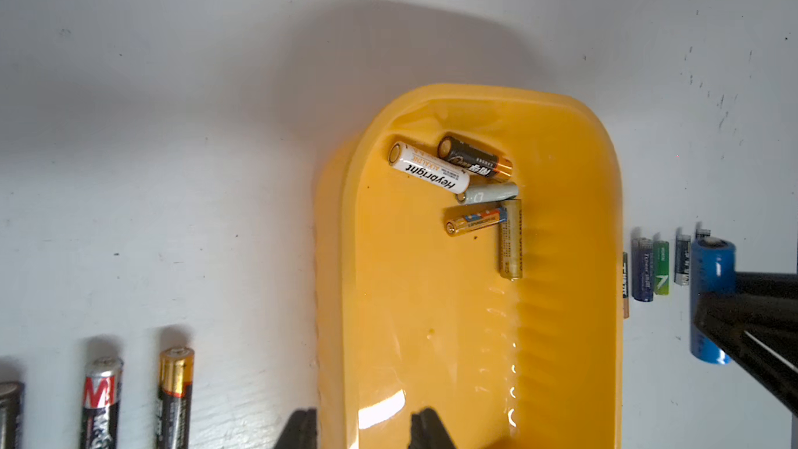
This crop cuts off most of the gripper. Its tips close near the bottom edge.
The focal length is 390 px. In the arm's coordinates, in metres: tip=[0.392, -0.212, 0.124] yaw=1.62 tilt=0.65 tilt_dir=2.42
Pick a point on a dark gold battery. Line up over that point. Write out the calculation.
Dark gold battery: pixel (176, 359)
Spot straight below the gripper: (262, 311)
Offset right in the picture ≈ -0.039 m
Offset up in the picture ≈ -0.012 m
Picture right, in the arm's axes = (cos(yaw), sin(yaw)) = (cos(1.62), sin(1.62)) = (-0.049, 0.999)
Picture up, in the arm's axes = (-sin(yaw), cos(yaw)) = (-0.999, -0.049)
Move = offset right * picture right + offset up * picture up = -0.039 * (-0.049, 0.999) + (-0.012) * (-0.999, -0.049) = (0.014, -0.038) m
New position = tip + move = (0.392, -0.212) + (0.014, -0.038) = (0.406, -0.250) m
Distance to move = sqrt(0.014^2 + (-0.038)^2) = 0.040 m
Lined up before the move (within 0.02 m)? 0.040 >= 0.02, so no
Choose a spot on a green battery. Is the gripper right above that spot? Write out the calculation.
Green battery: pixel (660, 243)
Spot straight below the gripper: (262, 311)
Offset right in the picture ≈ 0.340 m
Offset up in the picture ≈ 0.011 m
Picture right, in the arm's axes = (cos(yaw), sin(yaw)) = (cos(1.62), sin(1.62)) = (-0.049, 0.999)
Picture up, in the arm's axes = (-sin(yaw), cos(yaw)) = (-0.999, -0.049)
Move = offset right * picture right + offset up * picture up = 0.340 * (-0.049, 0.999) + 0.011 * (-0.999, -0.049) = (-0.028, 0.339) m
New position = tip + move = (0.392, -0.212) + (-0.028, 0.339) = (0.364, 0.127) m
Distance to move = sqrt((-0.028)^2 + 0.339^2) = 0.340 m
Lined up (within 0.02 m)? 0.340 >= 0.02, so no
